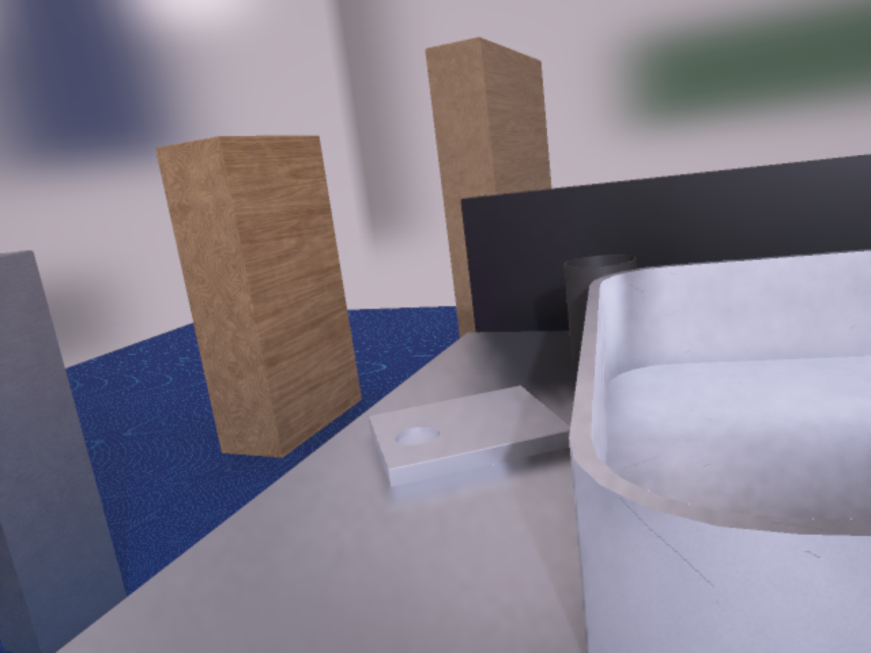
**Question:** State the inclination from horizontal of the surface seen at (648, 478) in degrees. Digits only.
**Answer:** 0

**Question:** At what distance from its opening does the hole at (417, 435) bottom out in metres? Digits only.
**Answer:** 0.003

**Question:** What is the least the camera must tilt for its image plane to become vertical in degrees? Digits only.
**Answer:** 13

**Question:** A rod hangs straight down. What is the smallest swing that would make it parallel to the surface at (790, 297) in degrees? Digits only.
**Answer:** 0

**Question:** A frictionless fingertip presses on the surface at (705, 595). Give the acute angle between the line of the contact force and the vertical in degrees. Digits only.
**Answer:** 90

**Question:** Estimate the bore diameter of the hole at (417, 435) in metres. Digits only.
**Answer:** 0.024

